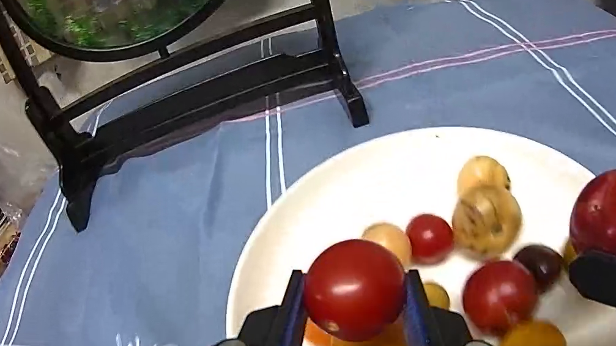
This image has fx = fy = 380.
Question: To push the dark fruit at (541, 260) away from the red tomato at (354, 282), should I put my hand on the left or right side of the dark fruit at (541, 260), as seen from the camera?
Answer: left

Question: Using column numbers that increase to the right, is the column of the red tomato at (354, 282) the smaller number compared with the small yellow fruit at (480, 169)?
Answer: yes

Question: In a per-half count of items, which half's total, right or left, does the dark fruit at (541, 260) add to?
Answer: right

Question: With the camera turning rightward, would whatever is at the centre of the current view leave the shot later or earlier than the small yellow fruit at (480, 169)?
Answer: earlier

